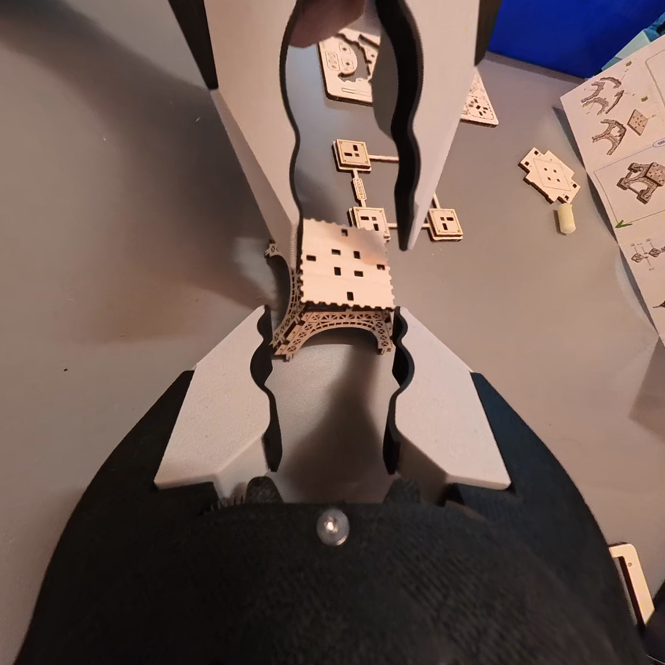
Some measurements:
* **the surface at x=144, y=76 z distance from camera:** 0.183 meters.
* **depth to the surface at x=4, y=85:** 0.158 meters.
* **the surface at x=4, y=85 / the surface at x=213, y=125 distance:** 0.110 meters.
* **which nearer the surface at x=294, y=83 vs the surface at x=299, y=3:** The surface at x=299, y=3.
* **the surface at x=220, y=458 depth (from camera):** 0.065 meters.
